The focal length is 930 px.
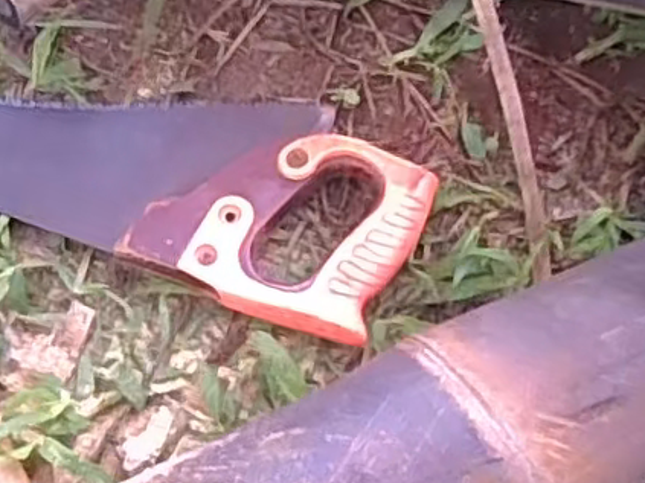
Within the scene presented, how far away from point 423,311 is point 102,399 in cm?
18.0

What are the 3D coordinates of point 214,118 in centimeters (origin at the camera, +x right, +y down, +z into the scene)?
(-6.4, -7.2, 53.4)

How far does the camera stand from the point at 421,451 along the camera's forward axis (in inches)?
14.82

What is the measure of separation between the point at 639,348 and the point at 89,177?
298 mm

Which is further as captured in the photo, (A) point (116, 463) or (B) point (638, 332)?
(A) point (116, 463)

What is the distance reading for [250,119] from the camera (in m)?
0.535

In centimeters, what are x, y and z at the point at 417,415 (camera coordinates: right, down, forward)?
(3.7, 6.9, 38.4)

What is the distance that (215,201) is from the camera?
506mm

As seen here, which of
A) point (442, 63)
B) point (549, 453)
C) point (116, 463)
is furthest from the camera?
point (442, 63)

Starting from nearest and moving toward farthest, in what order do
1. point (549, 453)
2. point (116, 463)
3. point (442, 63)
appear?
point (549, 453) → point (116, 463) → point (442, 63)

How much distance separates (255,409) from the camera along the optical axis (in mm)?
494

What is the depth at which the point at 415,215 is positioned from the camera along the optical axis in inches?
20.07

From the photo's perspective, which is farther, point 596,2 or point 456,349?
point 596,2

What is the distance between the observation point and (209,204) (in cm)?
51.0

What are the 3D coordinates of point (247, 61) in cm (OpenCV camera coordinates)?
(-4.5, -10.9, 55.2)

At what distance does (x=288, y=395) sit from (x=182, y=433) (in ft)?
0.209

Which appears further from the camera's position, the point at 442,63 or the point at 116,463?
the point at 442,63

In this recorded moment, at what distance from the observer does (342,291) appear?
0.489 metres

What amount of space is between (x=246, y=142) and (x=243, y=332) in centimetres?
10.9

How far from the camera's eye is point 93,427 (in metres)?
0.496

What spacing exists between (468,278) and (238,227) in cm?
12.8

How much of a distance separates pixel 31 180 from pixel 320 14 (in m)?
0.199

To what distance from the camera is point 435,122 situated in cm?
55.0
